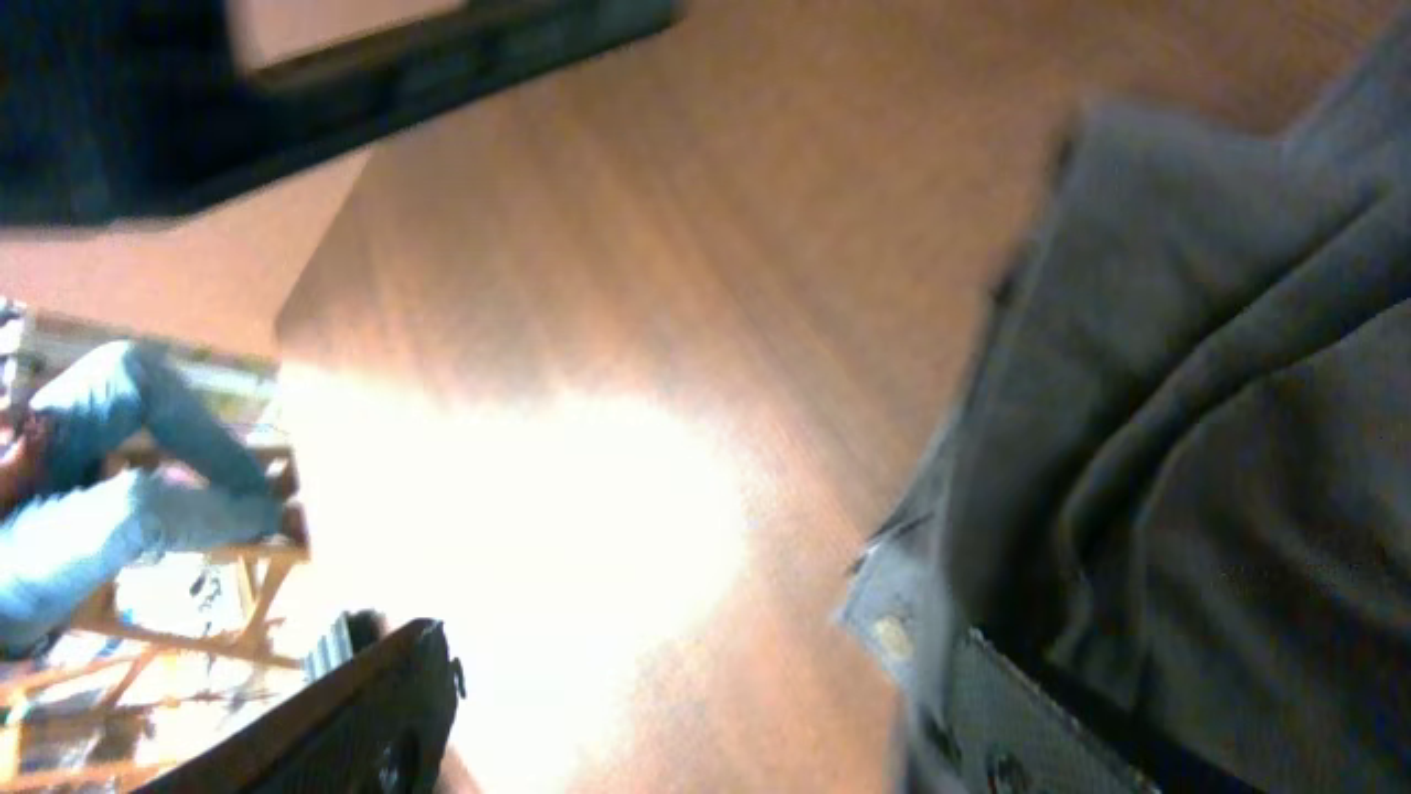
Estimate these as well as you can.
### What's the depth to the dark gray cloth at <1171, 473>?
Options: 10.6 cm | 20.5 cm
20.5 cm

